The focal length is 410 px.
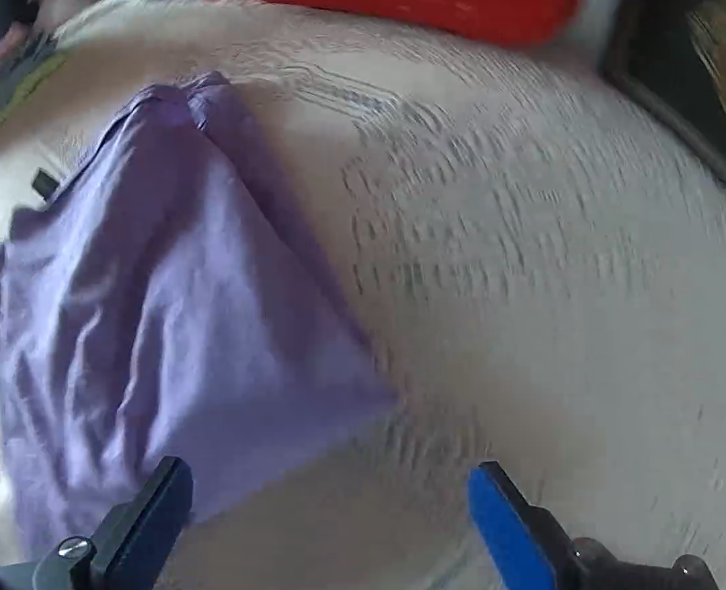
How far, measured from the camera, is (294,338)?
156mm

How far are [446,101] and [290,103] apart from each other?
0.108 meters

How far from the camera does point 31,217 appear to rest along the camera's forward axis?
231 mm

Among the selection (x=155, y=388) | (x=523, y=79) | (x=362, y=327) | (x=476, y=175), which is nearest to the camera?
(x=155, y=388)

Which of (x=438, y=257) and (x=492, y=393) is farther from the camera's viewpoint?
(x=438, y=257)

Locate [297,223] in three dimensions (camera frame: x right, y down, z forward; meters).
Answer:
(-0.035, -0.039, 0.218)

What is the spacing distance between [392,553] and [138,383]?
131 millimetres

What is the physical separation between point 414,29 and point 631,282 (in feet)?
0.874

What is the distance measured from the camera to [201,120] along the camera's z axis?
0.771 feet

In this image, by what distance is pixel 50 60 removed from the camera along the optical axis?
1.333 feet

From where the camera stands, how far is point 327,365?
0.517 ft

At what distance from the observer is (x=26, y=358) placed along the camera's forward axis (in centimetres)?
18.1

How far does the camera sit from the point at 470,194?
219mm

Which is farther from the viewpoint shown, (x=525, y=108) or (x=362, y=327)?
(x=525, y=108)

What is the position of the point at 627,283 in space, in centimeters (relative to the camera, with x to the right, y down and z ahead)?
(14.3, -1.0, 18.9)

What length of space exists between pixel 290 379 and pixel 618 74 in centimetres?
30.9

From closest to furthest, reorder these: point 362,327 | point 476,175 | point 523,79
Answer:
point 362,327
point 476,175
point 523,79

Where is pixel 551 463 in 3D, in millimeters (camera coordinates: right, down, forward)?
(85, 70, 155)

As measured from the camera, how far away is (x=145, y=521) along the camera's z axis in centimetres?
7.1

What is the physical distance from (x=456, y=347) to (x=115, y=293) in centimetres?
16.8

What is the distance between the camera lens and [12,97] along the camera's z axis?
1.234 feet

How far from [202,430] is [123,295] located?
0.282 ft

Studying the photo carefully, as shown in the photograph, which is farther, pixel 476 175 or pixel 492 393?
pixel 476 175
